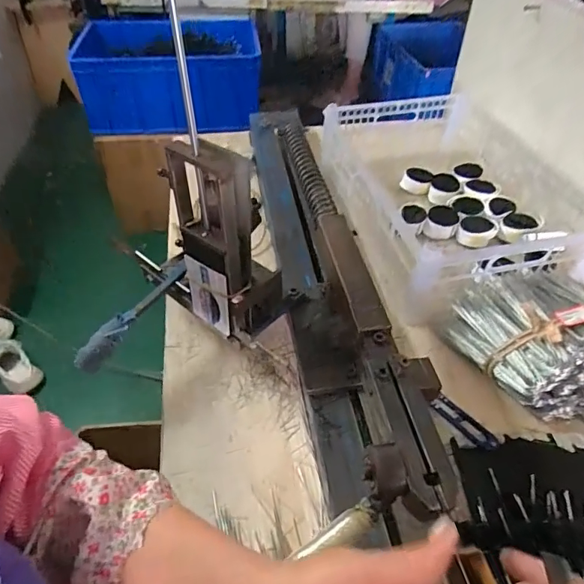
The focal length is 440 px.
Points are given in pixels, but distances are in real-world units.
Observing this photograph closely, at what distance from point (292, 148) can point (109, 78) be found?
1.091 m

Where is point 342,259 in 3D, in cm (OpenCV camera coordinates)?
(5.6, -3.6, 49.2)

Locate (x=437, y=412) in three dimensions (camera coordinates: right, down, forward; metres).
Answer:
(0.159, 0.133, 0.488)

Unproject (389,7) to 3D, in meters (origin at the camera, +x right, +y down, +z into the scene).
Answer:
(0.311, -0.912, 1.467)

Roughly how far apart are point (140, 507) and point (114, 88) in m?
1.468

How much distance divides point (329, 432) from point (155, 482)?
195 mm

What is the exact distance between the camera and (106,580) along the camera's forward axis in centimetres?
26.7

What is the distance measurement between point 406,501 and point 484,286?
1.156 feet

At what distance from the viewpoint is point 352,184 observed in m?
0.700

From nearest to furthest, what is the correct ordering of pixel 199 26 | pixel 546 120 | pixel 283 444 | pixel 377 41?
pixel 283 444 → pixel 546 120 → pixel 199 26 → pixel 377 41

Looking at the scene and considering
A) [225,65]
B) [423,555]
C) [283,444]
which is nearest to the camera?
[423,555]

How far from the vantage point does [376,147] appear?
0.830 metres

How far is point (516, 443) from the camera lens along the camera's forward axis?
0.458 m

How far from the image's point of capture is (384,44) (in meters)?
1.997

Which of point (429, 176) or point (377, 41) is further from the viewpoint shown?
point (377, 41)

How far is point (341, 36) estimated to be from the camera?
8.019 feet

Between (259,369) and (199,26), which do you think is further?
(199,26)

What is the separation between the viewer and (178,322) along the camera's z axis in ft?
1.884

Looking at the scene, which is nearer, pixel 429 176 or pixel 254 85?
pixel 429 176

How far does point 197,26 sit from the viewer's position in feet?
5.217

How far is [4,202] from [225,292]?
5.305ft

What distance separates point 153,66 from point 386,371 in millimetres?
1354

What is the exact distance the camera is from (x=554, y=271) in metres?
0.576
